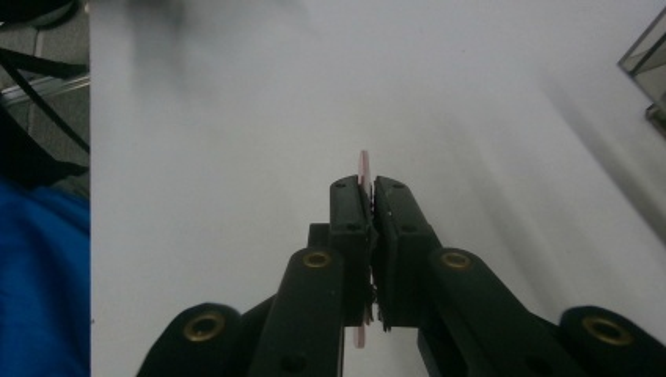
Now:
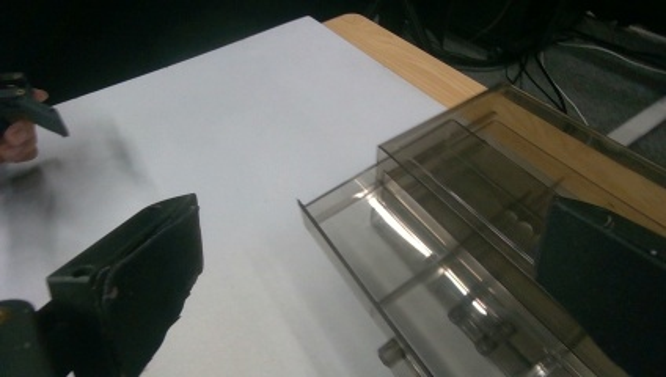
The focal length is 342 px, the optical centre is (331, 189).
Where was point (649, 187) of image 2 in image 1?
out of view
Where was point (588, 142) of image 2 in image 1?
out of view
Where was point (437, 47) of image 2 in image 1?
out of view
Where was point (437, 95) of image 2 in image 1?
out of view
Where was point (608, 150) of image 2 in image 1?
out of view
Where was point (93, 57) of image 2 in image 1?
out of view
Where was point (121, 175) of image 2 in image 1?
out of view
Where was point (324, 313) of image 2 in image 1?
[556, 227]
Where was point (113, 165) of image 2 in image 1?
out of view
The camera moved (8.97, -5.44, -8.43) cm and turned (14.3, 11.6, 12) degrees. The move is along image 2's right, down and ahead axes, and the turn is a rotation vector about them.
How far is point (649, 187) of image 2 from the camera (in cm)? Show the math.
Match in image 1: out of view, so can't triangulate
Depth ≈ 23.1 cm
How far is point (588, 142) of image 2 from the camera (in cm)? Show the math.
Match in image 1: out of view, so can't triangulate
Depth ≈ 24.5 cm
